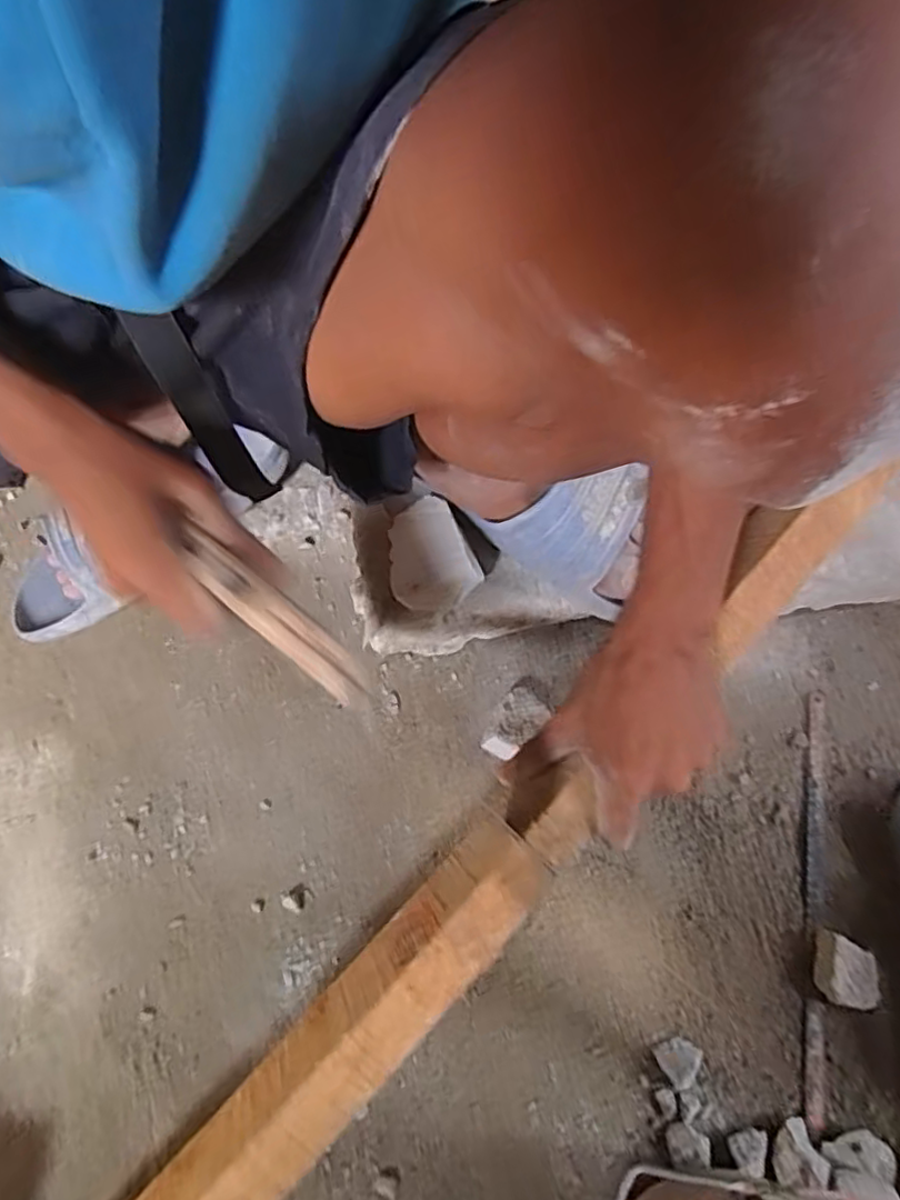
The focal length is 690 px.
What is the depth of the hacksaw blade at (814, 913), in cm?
48.1
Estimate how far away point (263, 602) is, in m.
0.34
